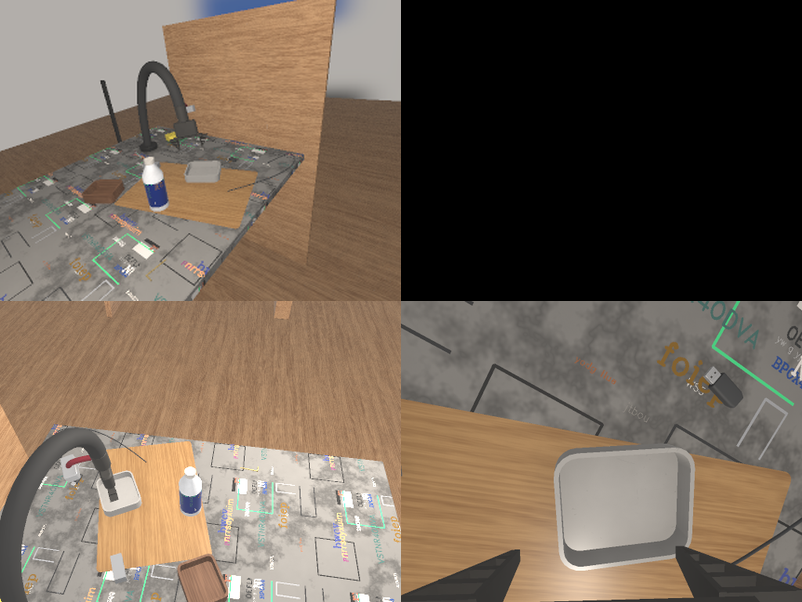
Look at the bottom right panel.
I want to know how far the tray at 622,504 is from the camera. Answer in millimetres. 234mm.
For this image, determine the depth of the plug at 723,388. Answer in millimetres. 222mm.
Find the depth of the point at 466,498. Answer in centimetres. 21.2cm.
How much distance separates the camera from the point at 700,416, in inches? 9.2in.
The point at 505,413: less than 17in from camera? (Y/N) Y.
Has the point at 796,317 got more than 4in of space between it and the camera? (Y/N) Y.
